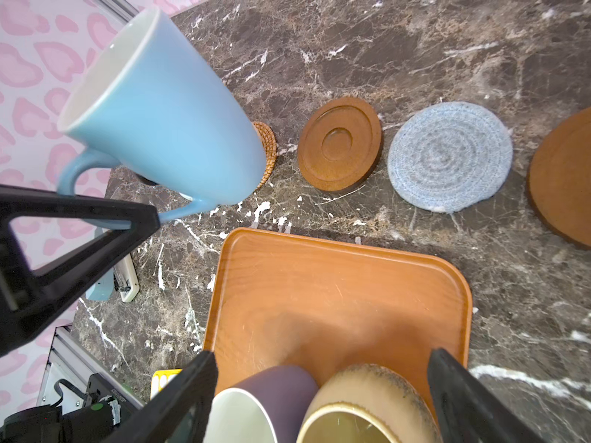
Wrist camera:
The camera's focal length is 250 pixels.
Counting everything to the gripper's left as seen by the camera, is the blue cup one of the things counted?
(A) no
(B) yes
(B)
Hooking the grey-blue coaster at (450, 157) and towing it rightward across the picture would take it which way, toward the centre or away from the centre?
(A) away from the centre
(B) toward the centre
(A)
